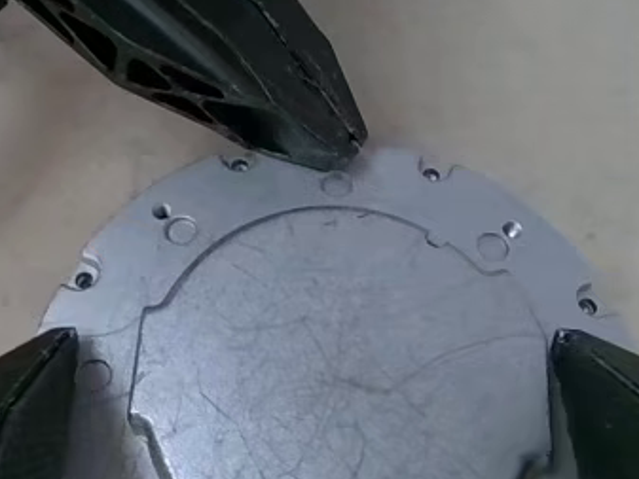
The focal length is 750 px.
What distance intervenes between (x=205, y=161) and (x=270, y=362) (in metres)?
0.03

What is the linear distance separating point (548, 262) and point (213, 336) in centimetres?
5.1

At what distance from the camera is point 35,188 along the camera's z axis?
6.18 inches

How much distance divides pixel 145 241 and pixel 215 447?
0.03 m

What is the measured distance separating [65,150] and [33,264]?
28 mm

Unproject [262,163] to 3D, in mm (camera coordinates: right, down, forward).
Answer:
(-9, -12, 117)

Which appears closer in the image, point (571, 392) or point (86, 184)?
point (571, 392)

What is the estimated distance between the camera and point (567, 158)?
0.17 meters

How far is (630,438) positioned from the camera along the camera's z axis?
3.35 inches

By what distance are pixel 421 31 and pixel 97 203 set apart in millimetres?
88

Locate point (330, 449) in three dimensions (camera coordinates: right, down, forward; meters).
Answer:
(0.001, 0.027, 0.097)

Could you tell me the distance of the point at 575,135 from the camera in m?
0.17

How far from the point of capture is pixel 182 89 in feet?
0.39

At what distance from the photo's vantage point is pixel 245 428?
0.10 metres

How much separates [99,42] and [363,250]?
0.06 m

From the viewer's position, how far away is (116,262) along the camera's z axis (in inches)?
4.21

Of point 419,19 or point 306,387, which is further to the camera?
point 419,19

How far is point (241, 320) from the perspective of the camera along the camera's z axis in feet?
0.35

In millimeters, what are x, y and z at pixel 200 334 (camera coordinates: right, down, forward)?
(-17, 13, 105)

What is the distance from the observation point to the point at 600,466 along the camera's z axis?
92 mm

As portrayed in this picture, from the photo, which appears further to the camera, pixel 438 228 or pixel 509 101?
pixel 509 101
